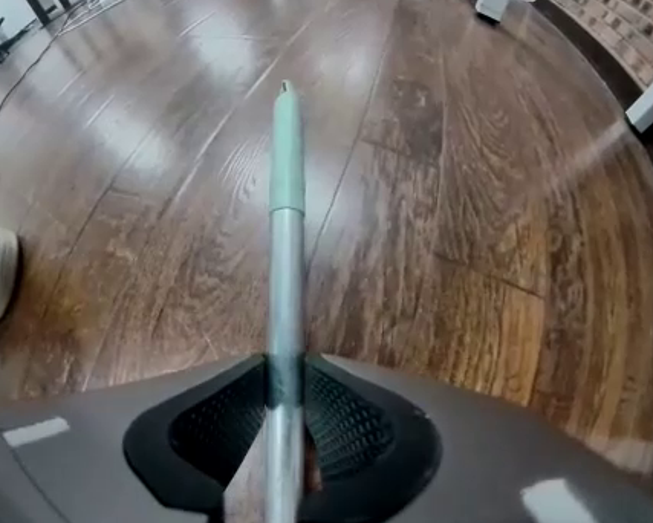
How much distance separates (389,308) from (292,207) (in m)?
0.079

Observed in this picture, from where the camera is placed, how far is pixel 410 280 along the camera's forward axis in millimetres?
133

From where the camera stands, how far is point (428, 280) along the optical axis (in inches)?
5.28

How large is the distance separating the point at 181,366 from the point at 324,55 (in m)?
0.291

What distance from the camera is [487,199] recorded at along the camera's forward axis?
0.154 m

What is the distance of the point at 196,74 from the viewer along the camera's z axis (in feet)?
0.541

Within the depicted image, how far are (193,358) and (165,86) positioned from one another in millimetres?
252

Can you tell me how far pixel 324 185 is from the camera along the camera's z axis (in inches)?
5.62

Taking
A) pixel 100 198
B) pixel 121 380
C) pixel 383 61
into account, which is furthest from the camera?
pixel 383 61

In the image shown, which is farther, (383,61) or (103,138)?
(383,61)

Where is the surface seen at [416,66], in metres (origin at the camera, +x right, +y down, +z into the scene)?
(0.104, -0.201, 0.194)

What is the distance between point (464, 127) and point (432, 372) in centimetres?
19.2

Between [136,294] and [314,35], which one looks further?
[314,35]

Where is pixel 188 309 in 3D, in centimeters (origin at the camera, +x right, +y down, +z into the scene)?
(-7.7, 2.9, 11.5)

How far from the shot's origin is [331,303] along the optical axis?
125 millimetres

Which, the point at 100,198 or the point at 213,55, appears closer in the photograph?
the point at 100,198

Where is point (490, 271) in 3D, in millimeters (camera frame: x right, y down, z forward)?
(107, 8, 140)

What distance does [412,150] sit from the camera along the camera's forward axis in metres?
0.158

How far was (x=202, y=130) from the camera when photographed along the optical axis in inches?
5.75

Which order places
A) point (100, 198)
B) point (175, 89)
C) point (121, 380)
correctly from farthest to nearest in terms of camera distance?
1. point (175, 89)
2. point (100, 198)
3. point (121, 380)

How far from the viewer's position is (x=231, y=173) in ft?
0.455

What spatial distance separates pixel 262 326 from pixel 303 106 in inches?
6.51

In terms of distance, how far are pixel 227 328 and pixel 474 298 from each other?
0.479 feet
